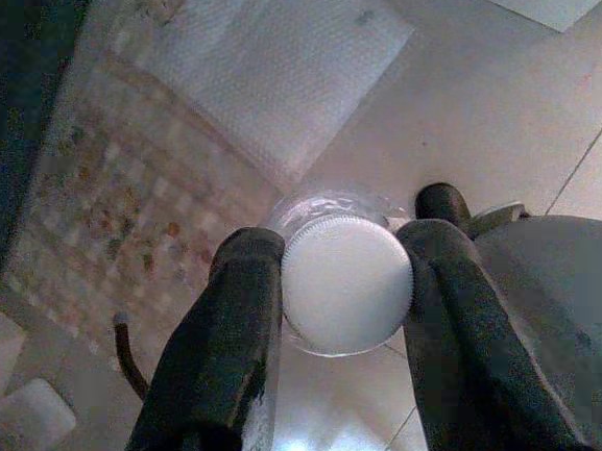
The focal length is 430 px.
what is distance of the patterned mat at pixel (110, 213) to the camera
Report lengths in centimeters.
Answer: 75.2 cm
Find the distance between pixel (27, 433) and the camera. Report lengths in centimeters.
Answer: 81.0 cm
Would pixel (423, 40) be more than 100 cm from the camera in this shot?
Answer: no
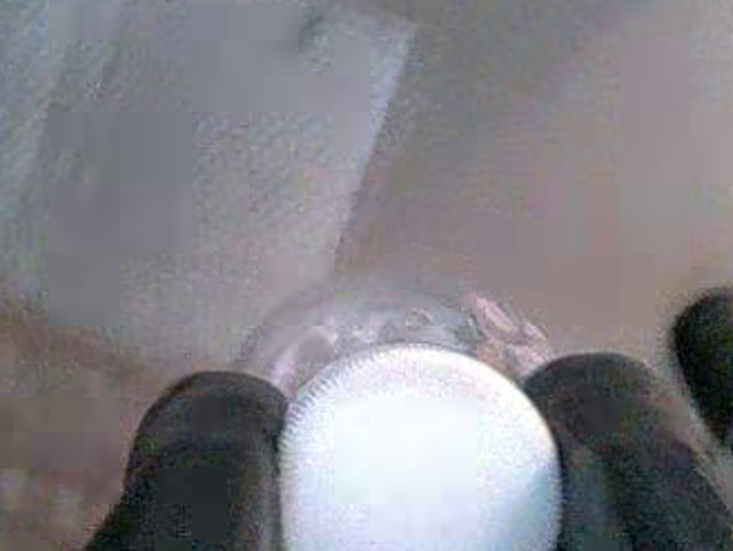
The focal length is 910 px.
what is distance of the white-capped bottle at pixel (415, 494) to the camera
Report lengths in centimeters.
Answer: 8.5 cm
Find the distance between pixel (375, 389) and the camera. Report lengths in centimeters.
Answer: 8.6 cm
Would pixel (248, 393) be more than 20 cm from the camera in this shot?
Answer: no
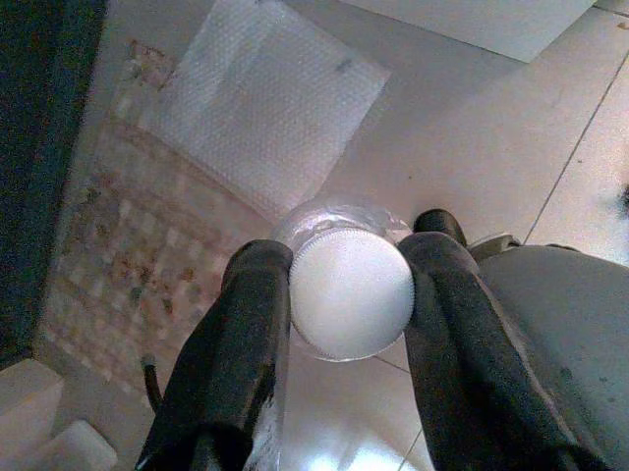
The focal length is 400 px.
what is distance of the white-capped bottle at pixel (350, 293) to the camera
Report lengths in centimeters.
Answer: 9.0 cm
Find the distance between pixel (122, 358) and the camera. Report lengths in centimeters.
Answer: 81.2 cm
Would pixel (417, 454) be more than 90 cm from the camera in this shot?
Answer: no
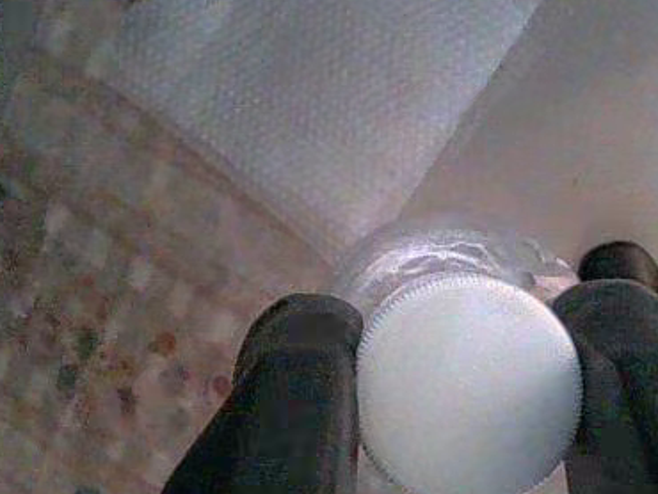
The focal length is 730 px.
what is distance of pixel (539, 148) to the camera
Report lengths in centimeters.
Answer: 59.3 cm
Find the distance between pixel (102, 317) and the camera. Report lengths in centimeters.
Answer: 77.1 cm
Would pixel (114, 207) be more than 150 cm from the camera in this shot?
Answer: no
